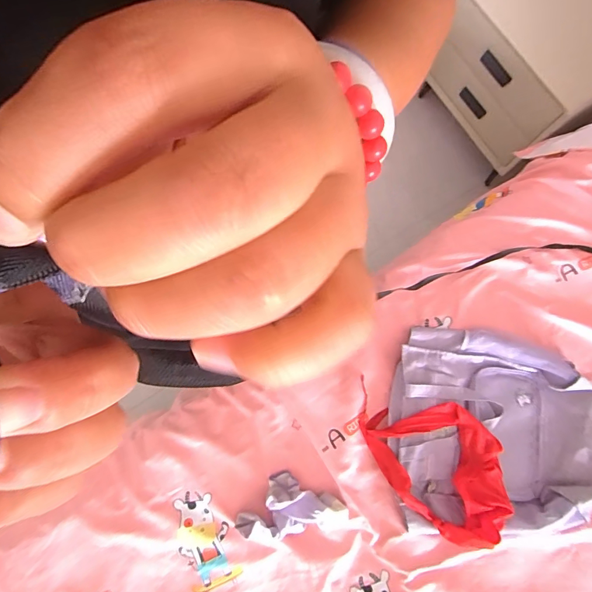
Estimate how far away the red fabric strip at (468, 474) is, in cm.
67.5
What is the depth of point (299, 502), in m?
0.657
